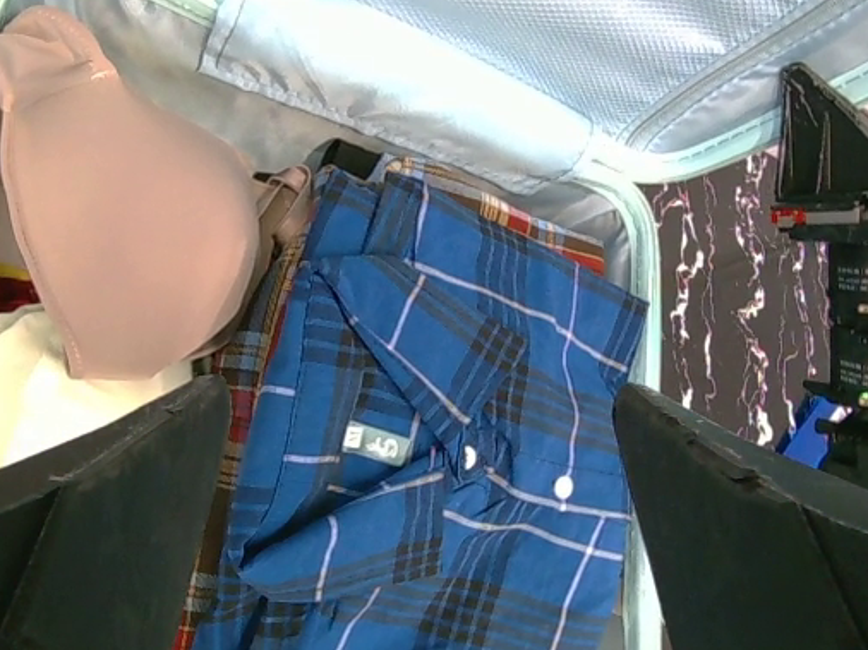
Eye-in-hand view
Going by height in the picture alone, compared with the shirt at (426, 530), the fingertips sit higher.
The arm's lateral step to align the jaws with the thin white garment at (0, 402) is 17.3 centimeters left.
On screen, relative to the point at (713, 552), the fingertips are higher.
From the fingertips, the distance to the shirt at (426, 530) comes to 22.7 centimeters.
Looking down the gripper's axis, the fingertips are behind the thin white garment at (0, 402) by 6.2 centimeters.
